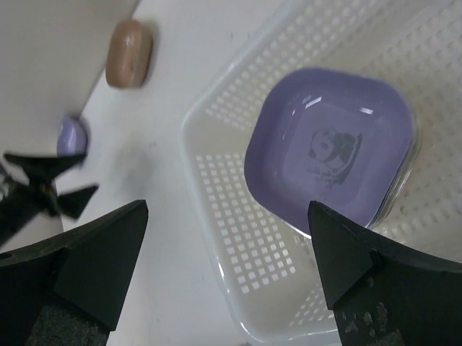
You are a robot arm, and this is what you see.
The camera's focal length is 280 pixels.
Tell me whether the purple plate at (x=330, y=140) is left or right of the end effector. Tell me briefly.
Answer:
The purple plate at (x=330, y=140) is positioned to the gripper's right.
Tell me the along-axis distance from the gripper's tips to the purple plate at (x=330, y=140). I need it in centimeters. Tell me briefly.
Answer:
The gripper's remaining advance to be level with the purple plate at (x=330, y=140) is 12.1 cm.
